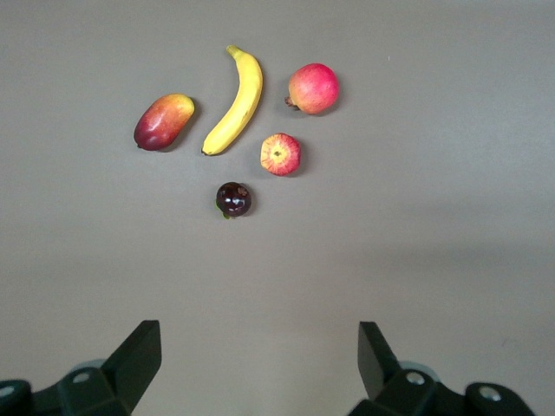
What's the camera's distance to the banana at column 235, row 104, in centimetres? Answer: 55.7 cm.
Compare the depth of pixel column 190, row 380 and the apple at column 279, row 153. Which is farther? Answer: Pixel column 190, row 380.
Note to self: check how much farther pixel column 142, row 259 is from the camera than pixel column 462, row 194. Report lengths in centimetres. Answer: 8.9 cm.
How much extra depth does pixel column 148, row 400 have over pixel column 358, row 132, in centimetres? Answer: 11.6 cm.
What depth does the camera see pixel column 284, row 385 at, in centimetres? Answer: 64.8 cm.
